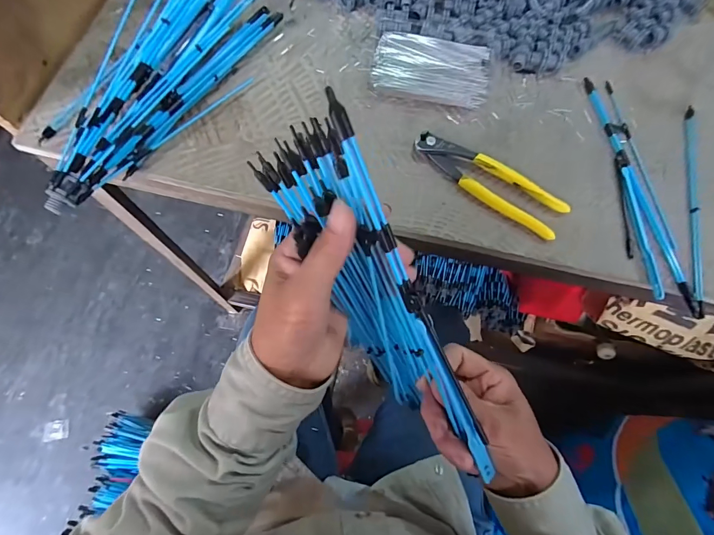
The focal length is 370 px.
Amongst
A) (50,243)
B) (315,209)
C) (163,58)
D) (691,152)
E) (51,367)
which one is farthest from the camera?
(50,243)

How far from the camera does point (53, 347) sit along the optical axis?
3.309 feet

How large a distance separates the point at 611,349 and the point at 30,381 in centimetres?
141.4

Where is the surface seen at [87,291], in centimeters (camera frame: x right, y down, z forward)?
(-76.6, 6.9, 106.6)

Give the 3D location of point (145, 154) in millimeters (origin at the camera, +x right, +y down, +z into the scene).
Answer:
(-207, -111, 367)

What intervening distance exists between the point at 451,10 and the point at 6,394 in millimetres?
1289

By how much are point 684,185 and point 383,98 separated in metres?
0.335

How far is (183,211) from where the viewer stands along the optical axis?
3.634 feet

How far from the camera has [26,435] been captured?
0.926 metres

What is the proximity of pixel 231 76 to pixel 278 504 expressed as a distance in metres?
0.473

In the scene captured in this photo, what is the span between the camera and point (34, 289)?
3.439 ft

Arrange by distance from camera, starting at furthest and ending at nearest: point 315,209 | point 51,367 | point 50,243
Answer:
point 50,243 → point 51,367 → point 315,209

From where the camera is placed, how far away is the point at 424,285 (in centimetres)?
78.8

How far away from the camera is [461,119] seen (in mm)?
414

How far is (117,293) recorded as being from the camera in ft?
3.528

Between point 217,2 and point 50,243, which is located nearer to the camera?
point 217,2

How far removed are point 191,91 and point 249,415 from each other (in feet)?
1.094

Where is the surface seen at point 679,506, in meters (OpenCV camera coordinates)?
(0.461, 0.341, 0.534)

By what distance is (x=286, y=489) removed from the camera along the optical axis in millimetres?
422

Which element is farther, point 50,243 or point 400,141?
point 50,243

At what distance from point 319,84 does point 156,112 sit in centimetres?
17.2

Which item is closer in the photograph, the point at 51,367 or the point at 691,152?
the point at 691,152

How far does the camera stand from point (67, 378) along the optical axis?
0.987 metres
